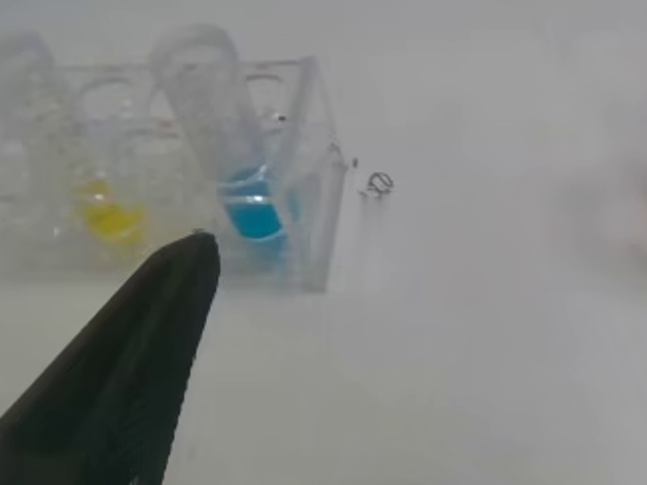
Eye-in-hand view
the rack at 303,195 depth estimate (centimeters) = 34.0
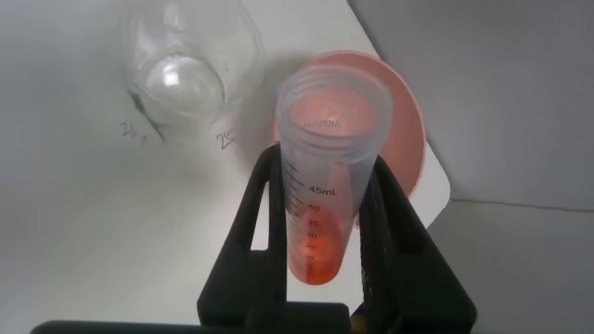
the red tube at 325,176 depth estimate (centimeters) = 10.0
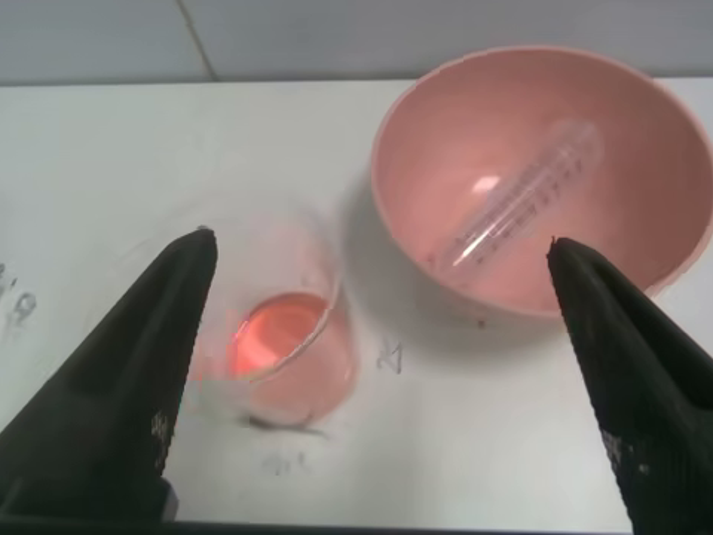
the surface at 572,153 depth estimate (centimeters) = 26.6
